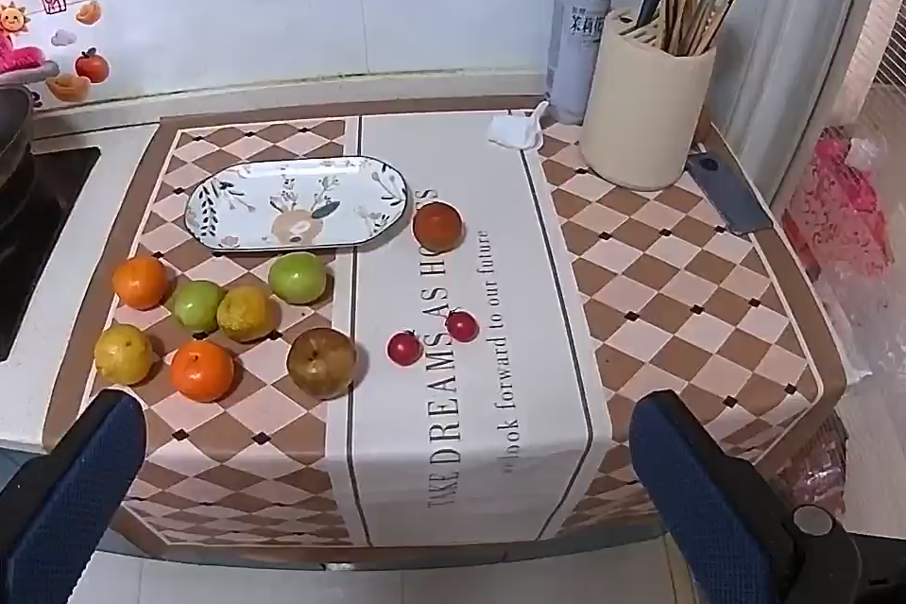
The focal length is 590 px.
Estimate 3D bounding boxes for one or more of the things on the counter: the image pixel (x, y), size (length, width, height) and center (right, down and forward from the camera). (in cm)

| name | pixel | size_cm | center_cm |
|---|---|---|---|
| brown round fruit | [322, 362] | [6.1, 4.9, 5.6] | [-12.3, 6.7, 54.5] |
| orange fruit | [202, 371] | [6.0, 4.4, 4.8] | [-23.9, 7.9, 53.8] |
| yellow fruit | [124, 354] | [5.8, 4.6, 5.7] | [-32.9, 6.9, 53.7] |
| yellow fruit | [246, 313] | [5.2, 4.3, 5.3] | [-20.6, 2.0, 58.0] |
| green fruit | [298, 278] | [5.7, 4.1, 4.2] | [-16.6, -1.7, 61.6] |
| orange fruit | [142, 282] | [5.6, 4.6, 4.8] | [-35.1, -0.8, 60.0] |
| brown round fruit | [437, 227] | [4.7, 3.6, 4.5] | [-1.7, -7.8, 66.6] |

